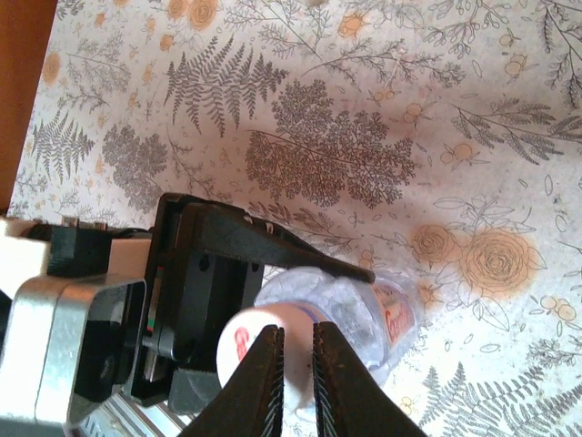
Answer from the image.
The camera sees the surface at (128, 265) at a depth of 0.152 meters.
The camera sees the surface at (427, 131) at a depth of 0.256 meters.
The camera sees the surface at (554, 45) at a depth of 0.221 meters.
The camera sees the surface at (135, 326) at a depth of 0.142 meters.
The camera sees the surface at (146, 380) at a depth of 0.163 meters.
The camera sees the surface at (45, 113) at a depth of 0.516 meters.
